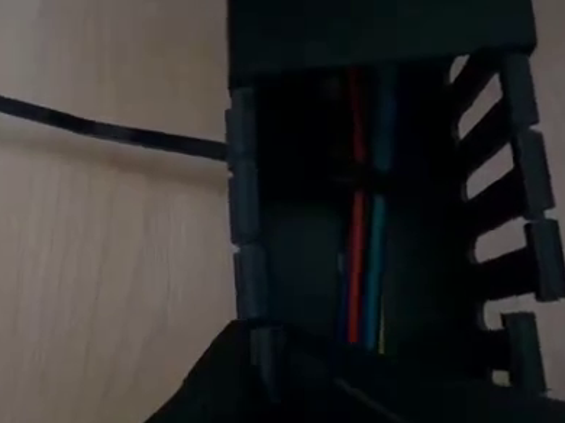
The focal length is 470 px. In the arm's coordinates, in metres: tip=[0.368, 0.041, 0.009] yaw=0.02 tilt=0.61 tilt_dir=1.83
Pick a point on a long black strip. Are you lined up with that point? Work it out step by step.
Long black strip: at (151, 139)
Going straight down, the gripper lands at: (262, 344)
Error right in the image ≈ -0.030 m
Error up in the image ≈ 0.058 m
Image right, in the arm's axes = (cos(yaw), sin(yaw)) = (cos(0.02), sin(0.02)) = (1.000, 0.020)
Image up, in the arm's axes = (-sin(yaw), cos(yaw)) = (-0.020, 1.000)
Move = error right × image right + error up × image up = -0.030 × (1.000, 0.020) + 0.058 × (-0.020, 1.000) = (-0.031, 0.057) m
Goal = tip + move = (0.368, 0.041) + (-0.031, 0.057) = (0.337, 0.098) m
Distance to move = √((-0.031)² + 0.057²) = 0.065 m
Lined up (within 0.02 m)? 0.065 ≥ 0.02, so no
